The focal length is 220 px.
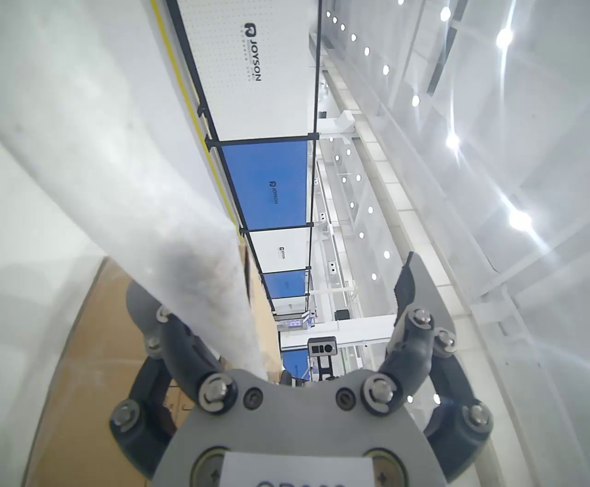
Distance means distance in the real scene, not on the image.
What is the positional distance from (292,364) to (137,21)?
6.74 meters

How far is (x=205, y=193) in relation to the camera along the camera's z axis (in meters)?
2.22

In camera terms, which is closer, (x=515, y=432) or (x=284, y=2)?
(x=284, y=2)

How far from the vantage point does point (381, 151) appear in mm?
6588

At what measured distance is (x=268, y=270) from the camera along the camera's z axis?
453.7 centimetres

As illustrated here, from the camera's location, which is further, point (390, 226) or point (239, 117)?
point (390, 226)

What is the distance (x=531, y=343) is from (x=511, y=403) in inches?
46.59

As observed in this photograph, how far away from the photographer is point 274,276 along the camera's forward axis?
15.571ft

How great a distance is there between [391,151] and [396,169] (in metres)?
0.57

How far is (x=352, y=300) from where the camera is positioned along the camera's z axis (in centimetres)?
692.0

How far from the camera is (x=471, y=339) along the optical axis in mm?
4432

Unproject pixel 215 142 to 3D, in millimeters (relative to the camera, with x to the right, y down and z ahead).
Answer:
(-872, -1074, 2279)

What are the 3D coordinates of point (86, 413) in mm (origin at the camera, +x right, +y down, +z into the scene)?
(-177, 141, 165)

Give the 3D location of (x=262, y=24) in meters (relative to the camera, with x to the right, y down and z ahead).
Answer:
(-0.273, -1.651, 1.555)

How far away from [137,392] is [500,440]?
5.59m

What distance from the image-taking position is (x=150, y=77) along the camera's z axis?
1.36 metres

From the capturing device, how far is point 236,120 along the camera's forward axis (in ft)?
6.97

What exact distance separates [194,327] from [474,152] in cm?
533.8

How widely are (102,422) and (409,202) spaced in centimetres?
660.8

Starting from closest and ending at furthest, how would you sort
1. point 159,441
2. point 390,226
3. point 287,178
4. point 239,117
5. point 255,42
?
point 159,441
point 255,42
point 239,117
point 287,178
point 390,226

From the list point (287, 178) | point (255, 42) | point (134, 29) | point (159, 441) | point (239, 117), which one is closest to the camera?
point (159, 441)

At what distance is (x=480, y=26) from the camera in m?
3.06

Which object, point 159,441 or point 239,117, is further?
point 239,117
